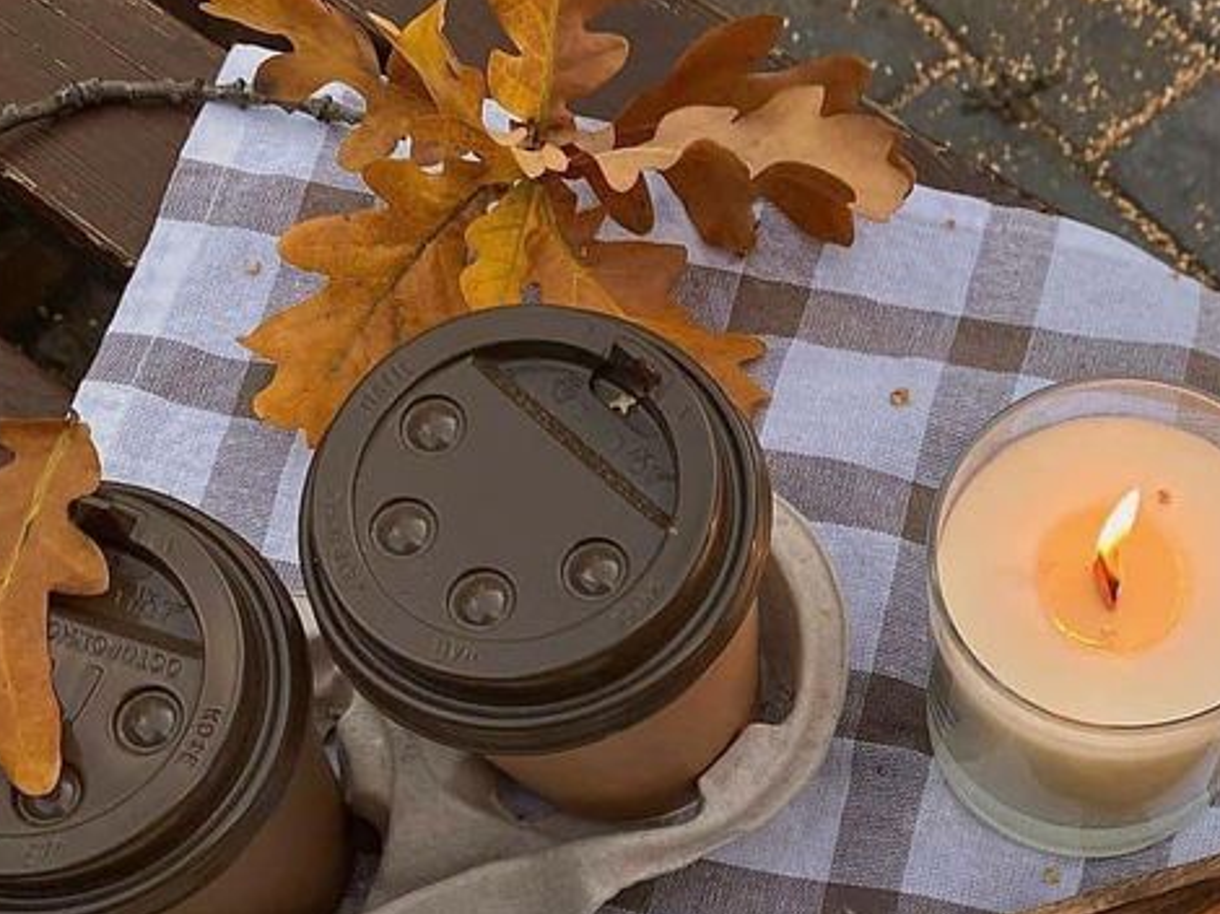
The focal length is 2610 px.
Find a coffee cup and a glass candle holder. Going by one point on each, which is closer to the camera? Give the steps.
Coffee cup: pixel (546, 551), depth ≈ 49.6 cm
Glass candle holder: pixel (1112, 614), depth ≈ 55.5 cm
Compare the depths: 49.6 < 55.5
Closer: coffee cup
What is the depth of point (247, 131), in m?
0.636
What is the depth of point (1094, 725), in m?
0.536
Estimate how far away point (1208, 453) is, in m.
0.565
